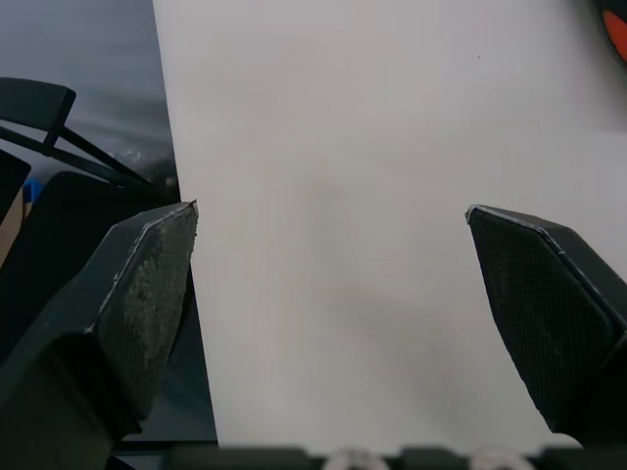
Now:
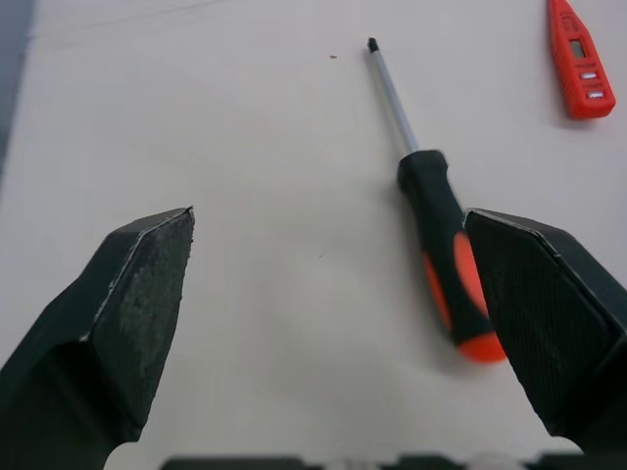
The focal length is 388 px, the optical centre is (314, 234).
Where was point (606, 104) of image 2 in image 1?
out of view
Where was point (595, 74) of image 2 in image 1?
out of view
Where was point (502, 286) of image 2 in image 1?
on the gripper
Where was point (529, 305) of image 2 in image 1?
on the gripper
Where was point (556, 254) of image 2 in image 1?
on the gripper
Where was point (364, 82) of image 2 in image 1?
out of view
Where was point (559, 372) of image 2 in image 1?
on the gripper
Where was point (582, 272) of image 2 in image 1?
on the gripper
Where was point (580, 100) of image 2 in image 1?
out of view
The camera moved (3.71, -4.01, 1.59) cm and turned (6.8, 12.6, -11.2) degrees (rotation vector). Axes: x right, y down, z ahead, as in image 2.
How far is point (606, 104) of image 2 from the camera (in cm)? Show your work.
In image 1: out of view, so can't triangulate
Depth ≈ 19.9 cm
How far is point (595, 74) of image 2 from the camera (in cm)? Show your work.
In image 1: out of view, so can't triangulate
Depth ≈ 21.3 cm
